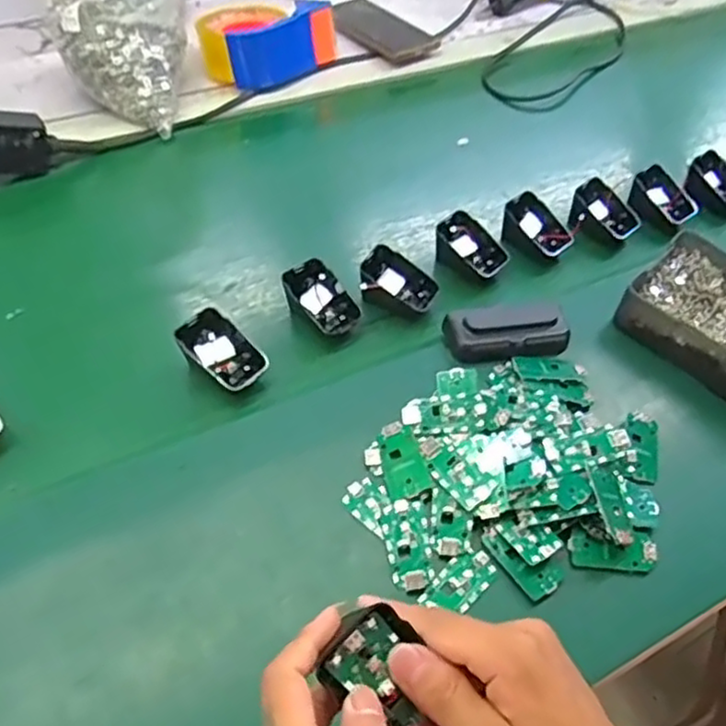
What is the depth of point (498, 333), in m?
0.585
